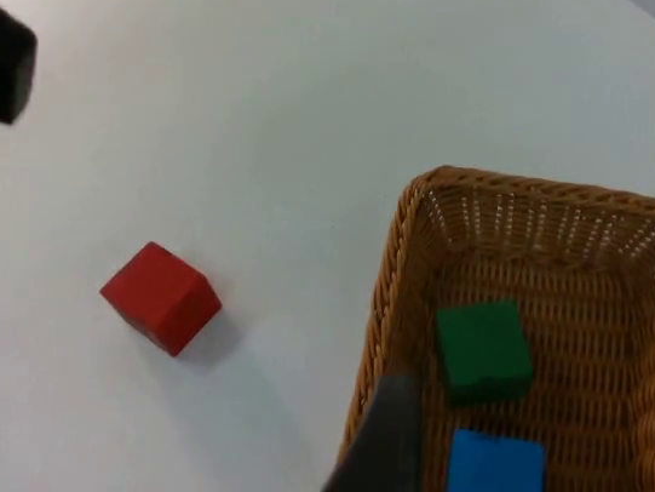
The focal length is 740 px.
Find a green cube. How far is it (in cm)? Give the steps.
Location: (483, 349)
Opposite edges: (478, 304), (491, 401)
Apparent size = sqrt((491 - 478)**2 + (401 - 304)**2) = 98 px
Actual size ~ 6.1 cm
Distance from the camera = focal length * actual size / apparent size = 740 * 6.1 / 98 = 46.1 cm
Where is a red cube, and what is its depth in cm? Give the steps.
Location: (157, 292)
Opposite edges: (128, 264), (198, 330)
Apparent size = sqrt((198 - 128)**2 + (330 - 264)**2) = 96 px
Actual size ~ 6.6 cm
Distance from the camera = focal length * actual size / apparent size = 740 * 6.6 / 96 = 50.9 cm
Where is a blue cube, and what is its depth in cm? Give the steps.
Location: (487, 462)
Opposite edges: (449, 460), (543, 464)
Apparent size = sqrt((543 - 449)**2 + (464 - 460)**2) = 94 px
Actual size ~ 5.0 cm
Distance from the camera = focal length * actual size / apparent size = 740 * 5.0 / 94 = 39.4 cm
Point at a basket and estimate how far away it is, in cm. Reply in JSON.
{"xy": [602, 268], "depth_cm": 51.6}
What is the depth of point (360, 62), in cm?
65.0
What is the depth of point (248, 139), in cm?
60.9
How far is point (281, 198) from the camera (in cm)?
57.7
